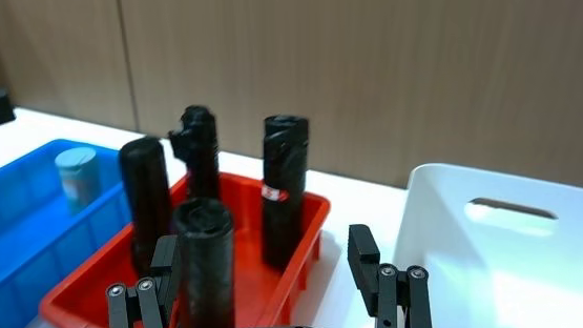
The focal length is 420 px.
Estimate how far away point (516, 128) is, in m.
0.496
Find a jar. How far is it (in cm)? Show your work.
Pixel: (78, 175)
Edges: (62, 184), (99, 174)
Span in the image = √((99 - 62)² + (184 - 174)²) = 38 px
Physical span ≈ 4.5 cm
Depth = focal length × physical span / span in the image = 420 × 4.5 / 38 = 49.7 cm
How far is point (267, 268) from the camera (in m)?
0.446
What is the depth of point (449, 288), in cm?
41.9
